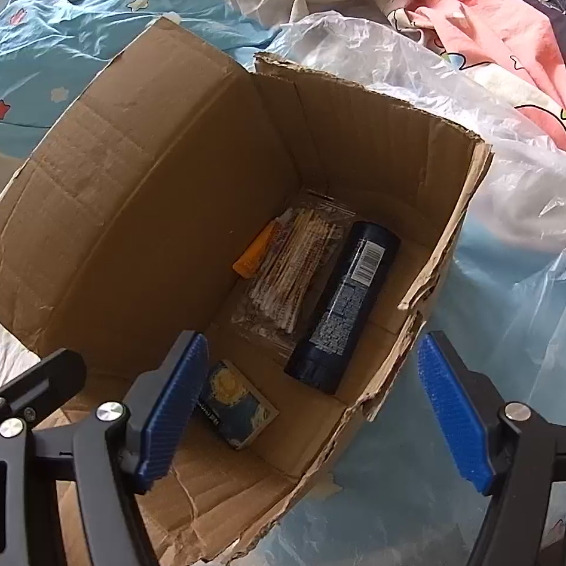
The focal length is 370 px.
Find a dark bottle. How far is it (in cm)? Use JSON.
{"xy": [318, 361], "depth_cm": 26.5}
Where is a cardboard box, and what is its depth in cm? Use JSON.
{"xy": [109, 245], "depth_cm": 19.9}
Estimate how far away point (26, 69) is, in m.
0.337
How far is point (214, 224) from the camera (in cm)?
27.4
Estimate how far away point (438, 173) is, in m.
0.217
